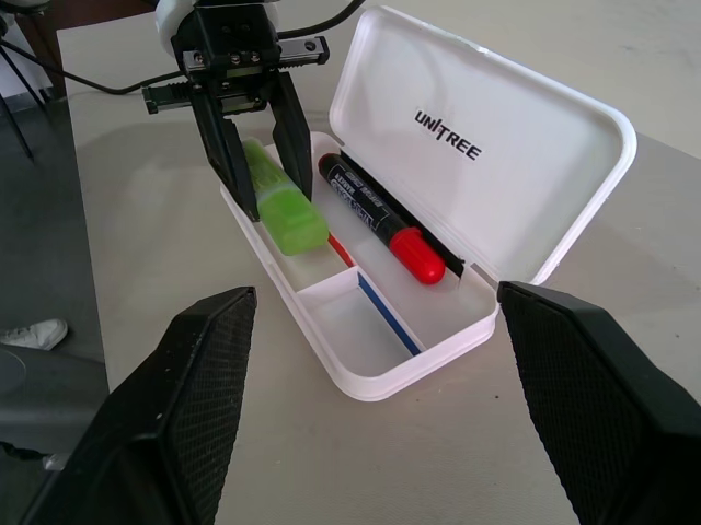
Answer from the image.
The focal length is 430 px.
**To list the red-capped black marker @ (405, 241) ahead of the light green marker @ (292, 221) when naming things across the image from one edge to the other, which edge, right or left, do you begin at?**
right

**In the camera's view, which way would the red-capped black marker @ (405, 241) need to slide to line up with the light green marker @ (292, 221): right or left?**
left

